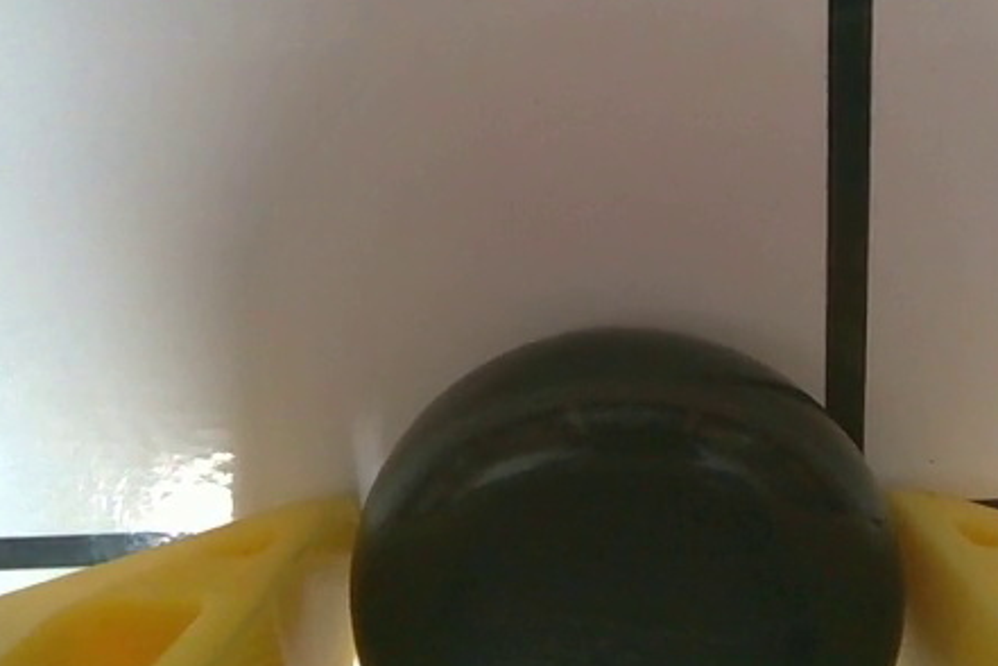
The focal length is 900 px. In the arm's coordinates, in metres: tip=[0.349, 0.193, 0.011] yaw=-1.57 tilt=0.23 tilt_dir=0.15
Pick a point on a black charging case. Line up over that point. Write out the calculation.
Black charging case: pixel (625, 542)
Spot straight below the gripper: (614, 541)
Error right in the picture ≈ 0.001 m
Error up in the picture ≈ 0.009 m
Picture right, in the arm's axes = (cos(yaw), sin(yaw)) = (cos(-1.57), sin(-1.57)) = (0.001, -1.000)
Picture up, in the arm's axes = (-sin(yaw), cos(yaw)) = (1.000, 0.001)
Move = error right × picture right + error up × picture up = 0.001 × (0.001, -1.000) + 0.009 × (1.000, 0.001) = (0.009, -0.001) m
Goal = tip + move = (0.349, 0.193) + (0.009, -0.001) = (0.358, 0.192) m
Length of the move = √(0.009² + (-0.001)²) = 0.009 m
Lined up already (within 0.02 m)? 0.009 < 0.02, so yes
